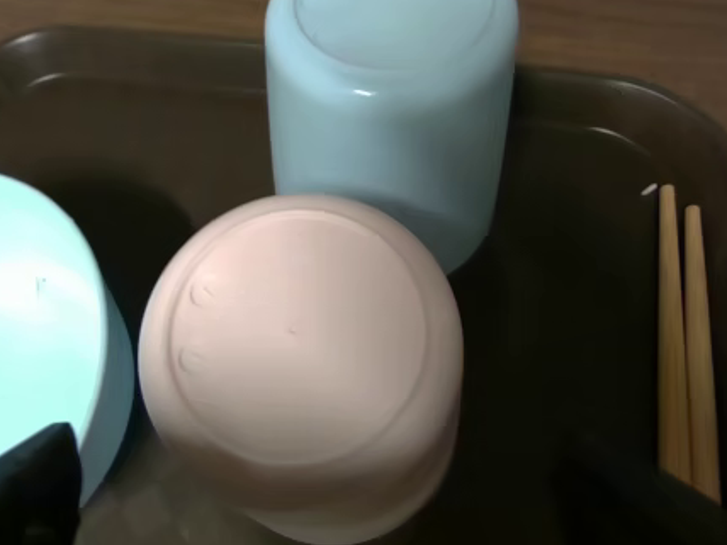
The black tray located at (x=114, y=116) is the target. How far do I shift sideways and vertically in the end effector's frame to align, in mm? Left 84 millimetres, up 34 millimetres
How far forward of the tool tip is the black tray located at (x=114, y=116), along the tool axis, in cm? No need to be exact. Approx. 16 centimetres
